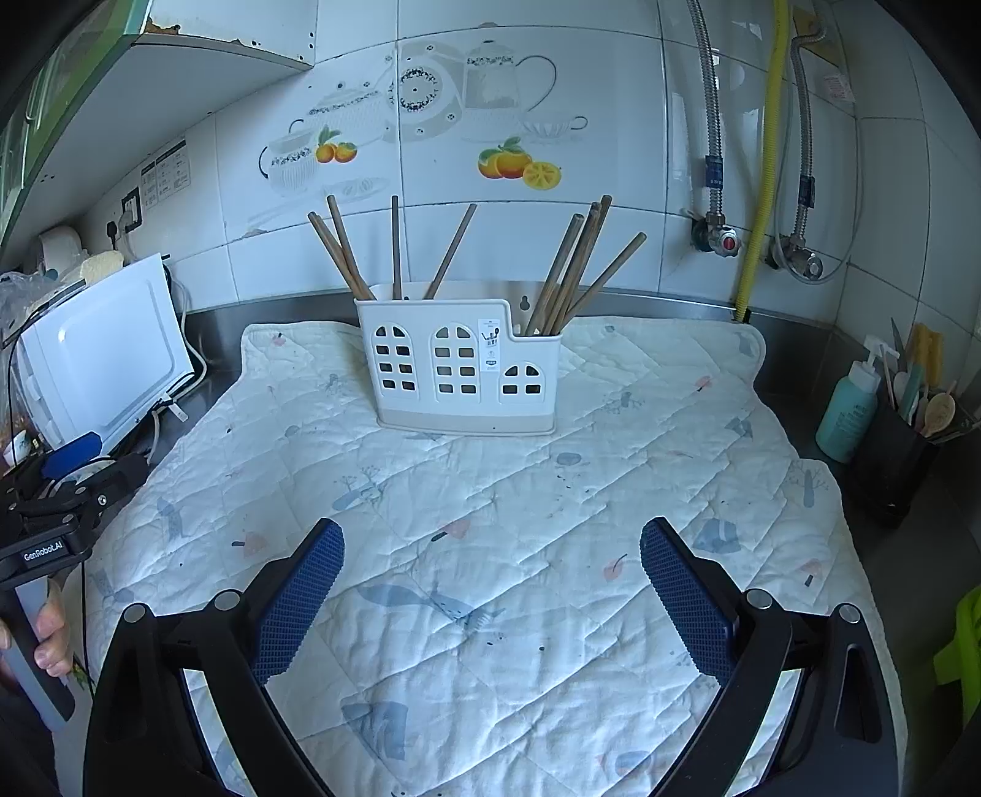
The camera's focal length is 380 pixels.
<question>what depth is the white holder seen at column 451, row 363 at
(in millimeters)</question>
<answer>Approx. 348 mm.</answer>
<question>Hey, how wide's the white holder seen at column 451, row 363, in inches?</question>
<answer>Approx. 7.4 in.</answer>
